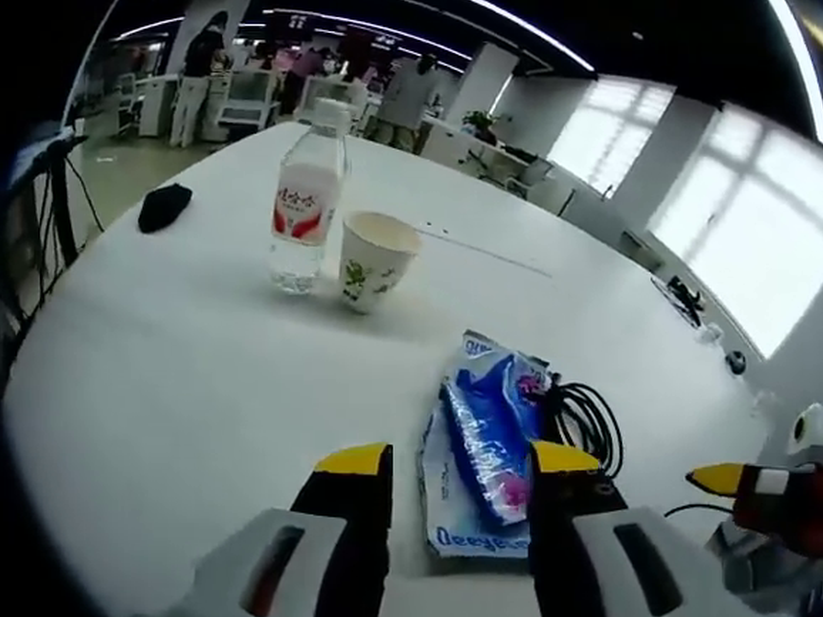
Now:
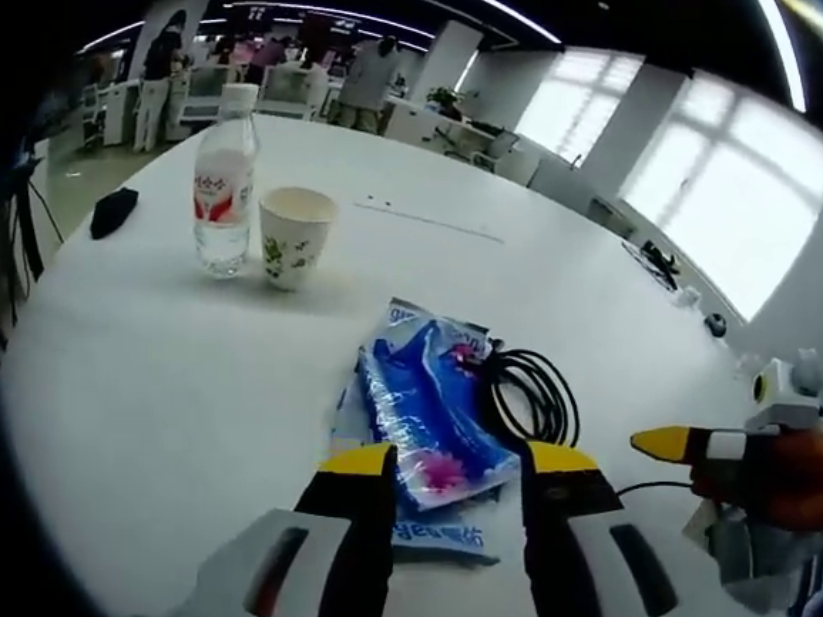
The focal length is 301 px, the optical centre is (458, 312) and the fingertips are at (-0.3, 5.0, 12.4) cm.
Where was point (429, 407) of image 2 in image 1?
[509, 434]
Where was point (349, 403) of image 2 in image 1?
[436, 428]
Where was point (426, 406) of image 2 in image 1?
[506, 433]
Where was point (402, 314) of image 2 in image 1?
[476, 345]
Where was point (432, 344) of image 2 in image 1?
[510, 376]
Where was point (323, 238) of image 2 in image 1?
[406, 267]
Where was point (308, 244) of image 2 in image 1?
[394, 272]
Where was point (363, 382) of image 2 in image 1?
[449, 409]
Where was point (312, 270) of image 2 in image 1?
[389, 295]
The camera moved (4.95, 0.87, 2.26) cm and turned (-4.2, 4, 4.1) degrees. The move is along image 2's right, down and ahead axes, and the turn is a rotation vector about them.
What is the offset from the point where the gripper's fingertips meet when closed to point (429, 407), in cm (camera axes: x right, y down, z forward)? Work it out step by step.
Match in image 1: (509, 434)
Lens distortion: too large to triangulate
Depth ≈ 20.0 cm
Right of the camera ≈ -2.0 cm
Down from the camera ≈ 6.6 cm
Offset = (right, down, depth) - fingertips = (-2.0, 6.6, 20.0) - (-0.3, 5.0, 12.4) = (-1.7, 1.6, 7.6) cm
Between the fingers? no
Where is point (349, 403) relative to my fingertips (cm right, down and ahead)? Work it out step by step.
Match in image 1: (436, 428)
Lens distortion: too large to triangulate
Depth ≈ 19.1 cm
Right of the camera ≈ -7.5 cm
Down from the camera ≈ 6.3 cm
Offset = (right, down, depth) - fingertips = (-7.5, 6.3, 19.1) - (-0.3, 5.0, 12.4) = (-7.2, 1.3, 6.7) cm
Between the fingers? no
